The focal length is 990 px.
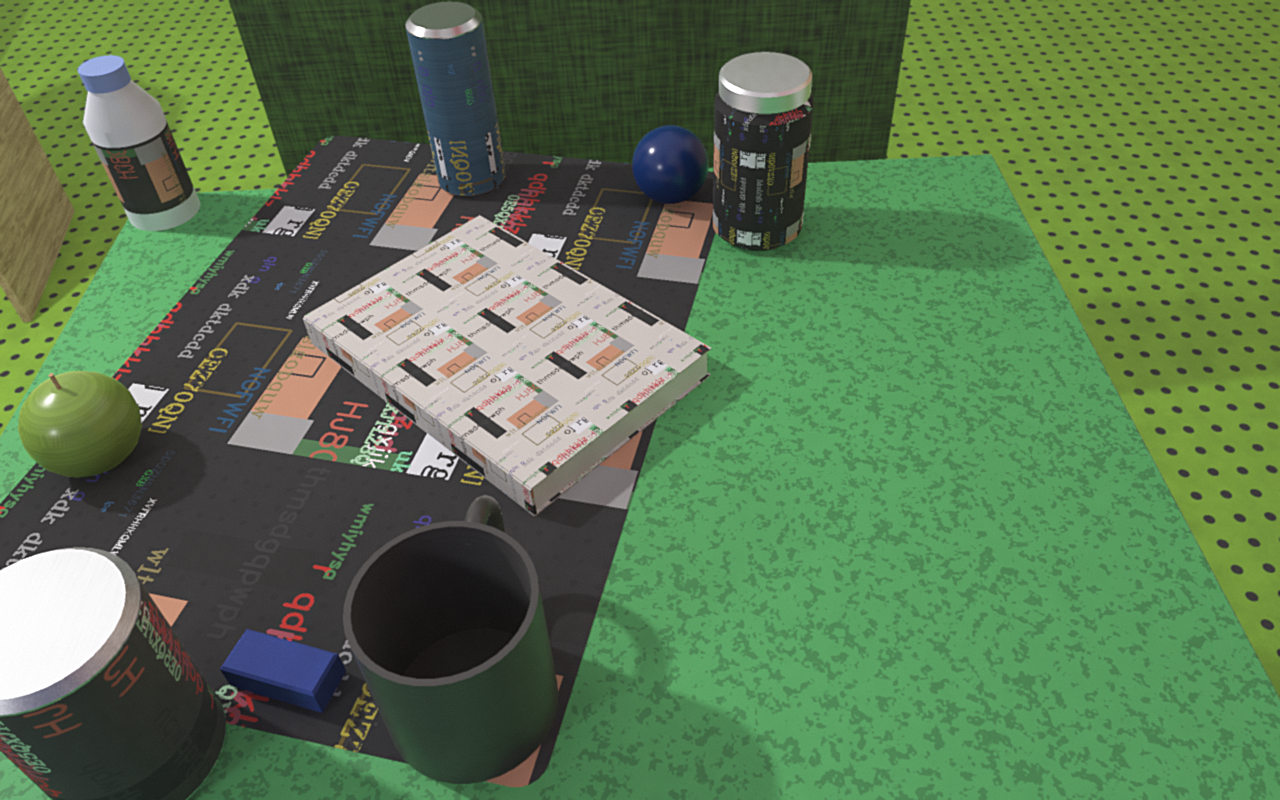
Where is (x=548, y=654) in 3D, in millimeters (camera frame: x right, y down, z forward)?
(-40, 111, 435)

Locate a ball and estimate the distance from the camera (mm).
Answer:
(670, 164), 712 mm

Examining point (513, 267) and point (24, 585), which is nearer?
point (24, 585)

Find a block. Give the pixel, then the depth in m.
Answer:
(284,670), 0.462 m

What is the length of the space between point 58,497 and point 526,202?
375 millimetres

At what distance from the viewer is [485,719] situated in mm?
405

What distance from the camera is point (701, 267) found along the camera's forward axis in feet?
2.287

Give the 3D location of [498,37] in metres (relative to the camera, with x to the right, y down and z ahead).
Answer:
(-0.149, -0.381, 1.046)

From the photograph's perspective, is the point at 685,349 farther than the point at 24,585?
Yes

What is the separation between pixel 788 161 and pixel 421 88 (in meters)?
0.270

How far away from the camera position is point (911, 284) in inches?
26.59

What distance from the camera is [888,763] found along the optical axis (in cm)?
43.9

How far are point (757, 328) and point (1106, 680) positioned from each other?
0.293 metres

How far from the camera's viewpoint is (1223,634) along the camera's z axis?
0.478 metres

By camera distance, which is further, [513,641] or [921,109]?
[921,109]

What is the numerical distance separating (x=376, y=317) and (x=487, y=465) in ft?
0.484

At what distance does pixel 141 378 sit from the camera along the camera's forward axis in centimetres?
63.7

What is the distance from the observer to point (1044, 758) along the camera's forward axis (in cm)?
43.8

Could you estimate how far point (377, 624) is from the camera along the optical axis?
0.438 metres
